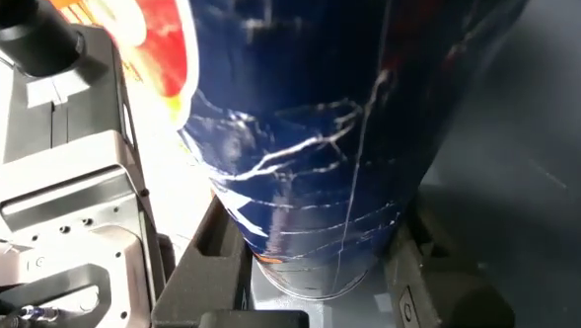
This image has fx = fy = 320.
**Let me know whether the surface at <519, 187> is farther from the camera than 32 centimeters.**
no

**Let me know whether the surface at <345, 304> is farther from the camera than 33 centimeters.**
no

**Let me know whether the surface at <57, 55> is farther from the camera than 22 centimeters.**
yes

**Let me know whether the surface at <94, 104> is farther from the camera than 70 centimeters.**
no

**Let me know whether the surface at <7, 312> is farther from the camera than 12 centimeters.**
yes

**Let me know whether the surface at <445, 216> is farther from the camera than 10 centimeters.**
yes

